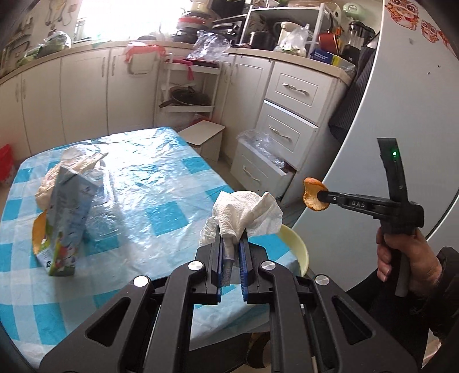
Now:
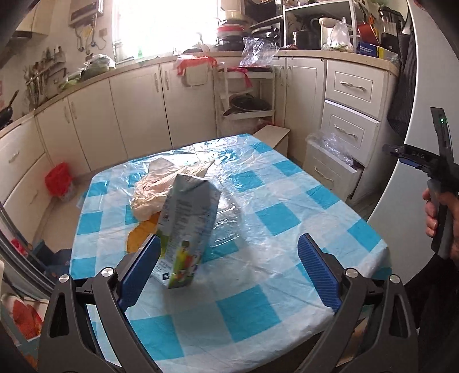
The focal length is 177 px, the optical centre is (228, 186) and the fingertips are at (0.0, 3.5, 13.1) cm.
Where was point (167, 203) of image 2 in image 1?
[53, 194]
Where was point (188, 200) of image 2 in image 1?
[64, 192]
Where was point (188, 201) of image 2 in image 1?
[65, 193]
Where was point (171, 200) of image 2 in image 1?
[55, 191]
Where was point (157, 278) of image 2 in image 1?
[43, 265]
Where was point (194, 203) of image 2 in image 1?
[68, 195]
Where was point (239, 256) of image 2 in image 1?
[119, 252]
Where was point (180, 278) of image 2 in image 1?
[58, 267]
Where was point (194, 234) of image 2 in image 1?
[66, 226]
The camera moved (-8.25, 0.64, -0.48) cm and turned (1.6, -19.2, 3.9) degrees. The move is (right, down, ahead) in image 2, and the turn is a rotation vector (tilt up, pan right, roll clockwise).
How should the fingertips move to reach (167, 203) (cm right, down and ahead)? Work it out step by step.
Match in image 1: (53, 194)
Lens distortion: too large to triangulate
Depth ≈ 19.0 cm
Right of the camera ≈ -6.8 cm
Down from the camera ≈ 1.9 cm
From the fingertips = (right, down, depth) - fingertips = (-6.8, 1.9, 19.0) - (0.0, 3.5, 13.1) = (-6.8, -1.6, 5.9) cm
Is that point where the fingertips would close? no
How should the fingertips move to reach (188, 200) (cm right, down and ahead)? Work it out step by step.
Match in image 1: (64, 192)
Lens distortion: too large to triangulate
Depth ≈ 18.1 cm
Right of the camera = (x - centre x) · depth / focal length = (188 - 228) · 18.1 / 177 = -4.1 cm
Down from the camera = (y - centre y) · depth / focal length = (200 - 186) · 18.1 / 177 = 1.4 cm
From the fingertips = (right, down, depth) - fingertips = (-4.1, 1.4, 18.1) - (0.0, 3.5, 13.1) = (-4.1, -2.1, 5.0) cm
Is that point where the fingertips would close? no
